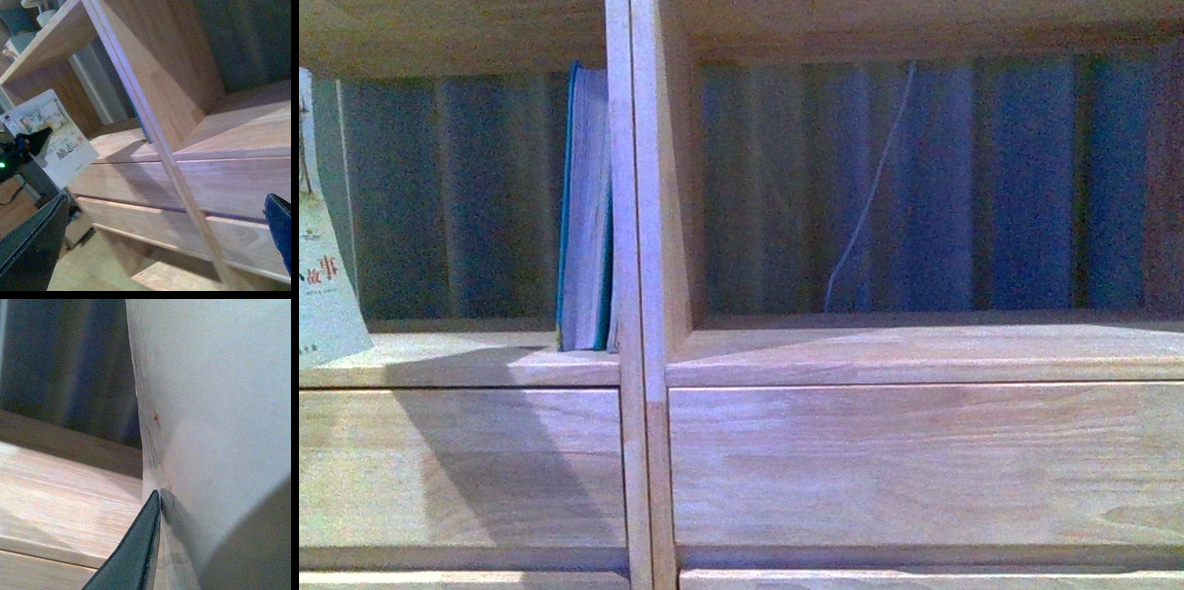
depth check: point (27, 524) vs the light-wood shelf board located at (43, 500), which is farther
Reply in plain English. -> Of point (27, 524) and the light-wood shelf board located at (43, 500), the one sitting further away is the light-wood shelf board located at (43, 500).
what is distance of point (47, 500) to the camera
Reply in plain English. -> Point (47, 500) has a depth from the camera of 30.3 cm.
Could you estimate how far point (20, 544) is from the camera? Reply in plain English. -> Looking through the camera, point (20, 544) is about 23.6 cm away.
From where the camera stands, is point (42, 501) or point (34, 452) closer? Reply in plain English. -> For point (42, 501) versus point (34, 452), closer to the camera is point (42, 501).
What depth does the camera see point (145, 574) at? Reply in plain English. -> From the lens, point (145, 574) is about 6.1 cm away.
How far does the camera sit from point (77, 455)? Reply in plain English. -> The distance between the lens and point (77, 455) is 44.4 cm.
